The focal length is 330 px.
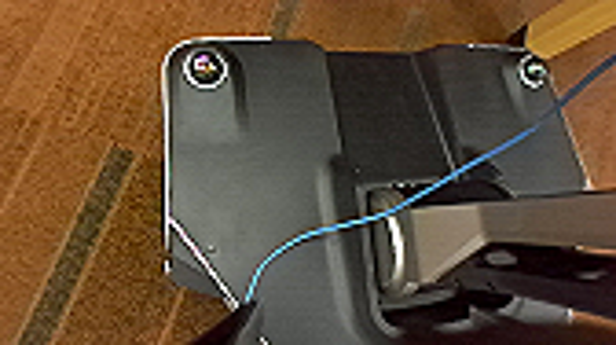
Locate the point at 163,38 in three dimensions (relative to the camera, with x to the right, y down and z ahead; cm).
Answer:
(-31.4, -29.2, 72.3)

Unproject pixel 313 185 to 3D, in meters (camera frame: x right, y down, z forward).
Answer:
(0.007, 0.016, 0.420)

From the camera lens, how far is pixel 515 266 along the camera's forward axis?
0.292 m

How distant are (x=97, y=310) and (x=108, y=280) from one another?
55 millimetres

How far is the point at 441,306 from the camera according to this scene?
1.411 ft

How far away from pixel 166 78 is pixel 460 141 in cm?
43.0

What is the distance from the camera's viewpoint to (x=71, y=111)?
0.665 metres

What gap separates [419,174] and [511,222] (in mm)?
217

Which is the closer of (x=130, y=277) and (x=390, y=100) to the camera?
(x=390, y=100)

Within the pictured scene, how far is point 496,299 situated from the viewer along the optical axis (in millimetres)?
426

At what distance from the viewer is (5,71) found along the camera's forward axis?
0.649 metres

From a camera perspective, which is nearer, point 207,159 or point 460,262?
point 460,262

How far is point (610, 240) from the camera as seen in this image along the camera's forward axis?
0.199 meters

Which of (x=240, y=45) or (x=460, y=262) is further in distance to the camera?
(x=240, y=45)

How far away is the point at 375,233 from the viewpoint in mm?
395

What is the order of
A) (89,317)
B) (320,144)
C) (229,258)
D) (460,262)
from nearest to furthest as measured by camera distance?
1. (460,262)
2. (229,258)
3. (320,144)
4. (89,317)

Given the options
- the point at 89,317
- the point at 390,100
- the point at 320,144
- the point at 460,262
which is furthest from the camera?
the point at 89,317

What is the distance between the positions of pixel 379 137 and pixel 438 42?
21.36 inches

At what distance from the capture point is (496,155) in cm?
50.9

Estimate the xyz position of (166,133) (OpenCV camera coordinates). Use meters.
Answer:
(-0.174, -0.048, 0.411)

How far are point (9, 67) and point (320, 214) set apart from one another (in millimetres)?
699

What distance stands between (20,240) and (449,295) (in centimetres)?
74.3

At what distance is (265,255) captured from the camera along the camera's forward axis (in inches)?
15.07
